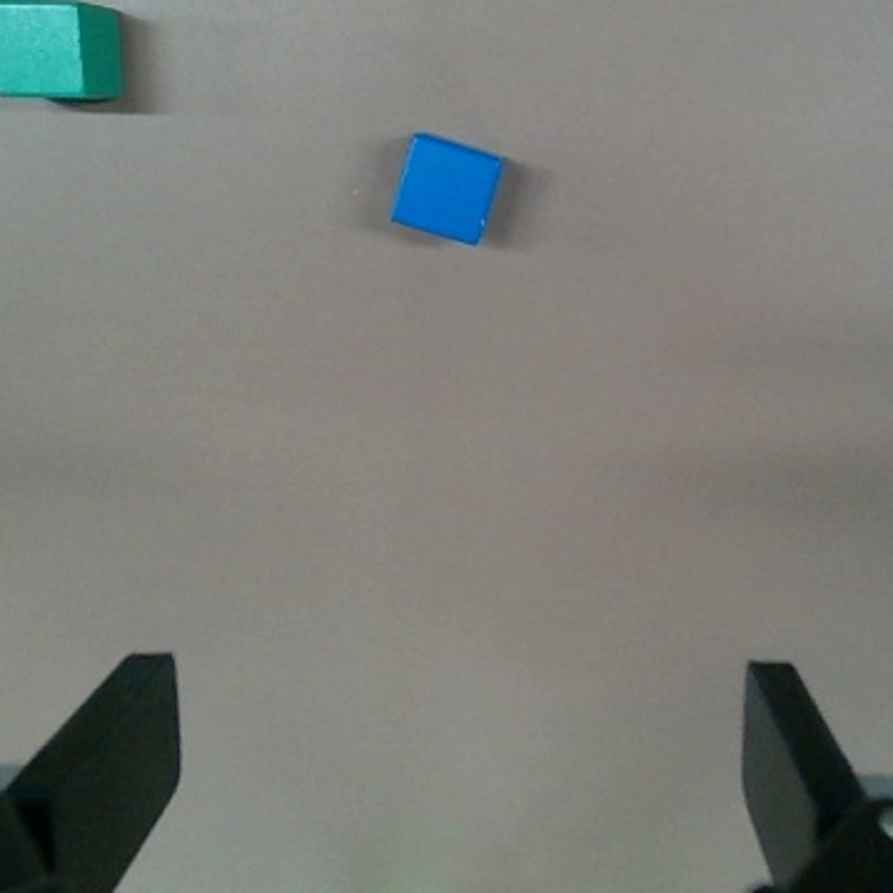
Depth estimate for the blue block, please. [cm]
53 centimeters.
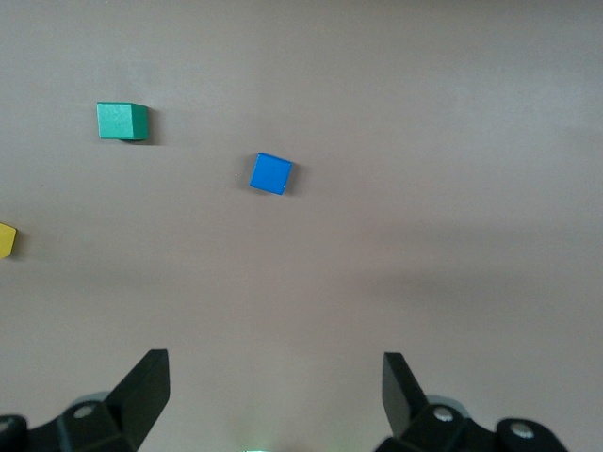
Depth estimate for the blue block, please. [cm]
53 centimeters.
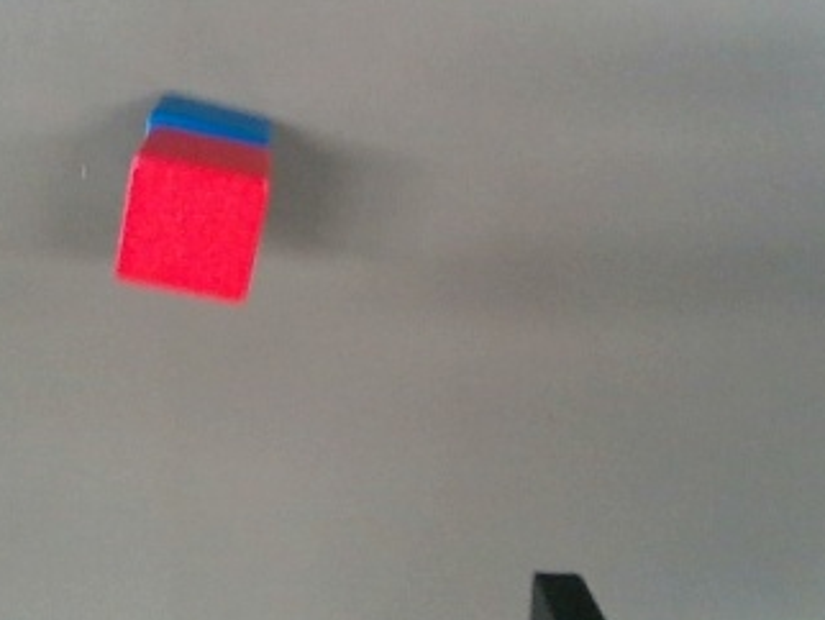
Depth estimate for the red block at (193, 216), please. [cm]
36 centimeters.
